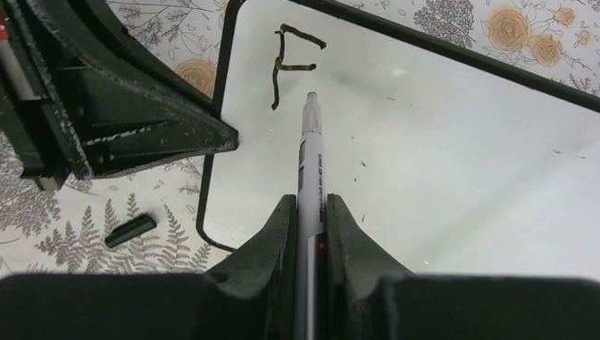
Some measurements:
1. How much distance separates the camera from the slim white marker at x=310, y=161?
0.146 m
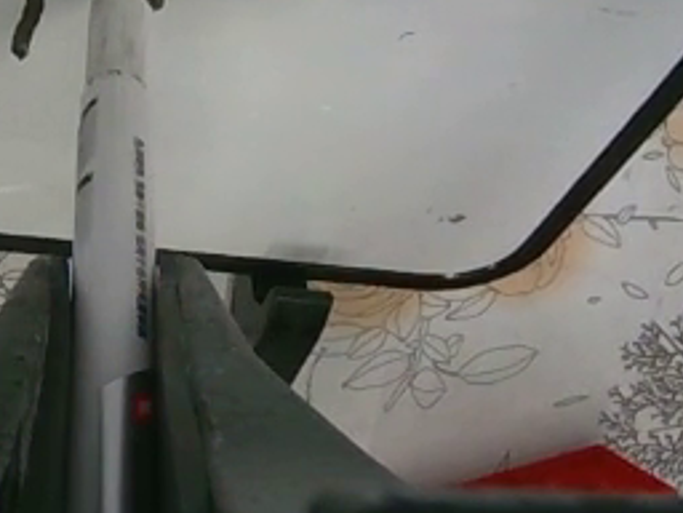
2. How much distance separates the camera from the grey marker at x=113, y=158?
0.143 m
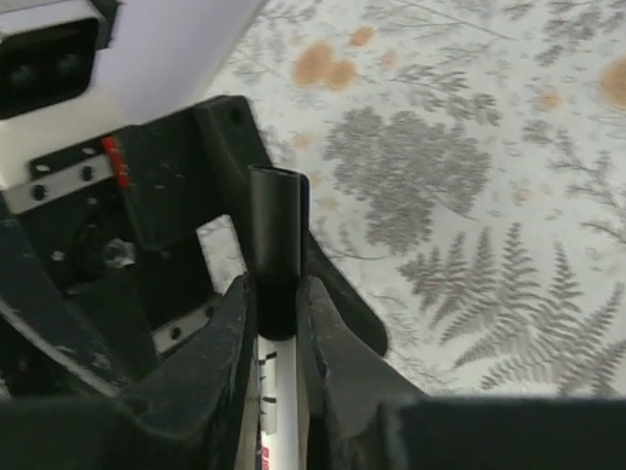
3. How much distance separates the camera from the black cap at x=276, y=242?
0.136 m
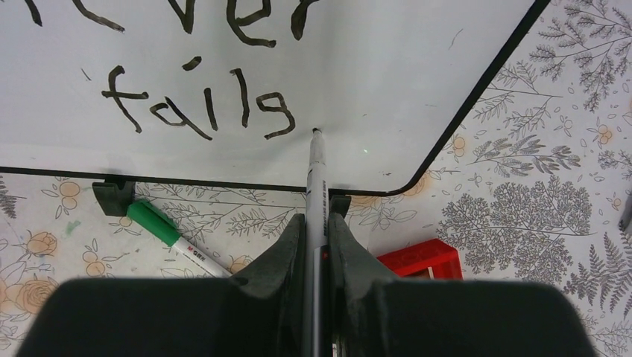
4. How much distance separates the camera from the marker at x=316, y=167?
0.155 m
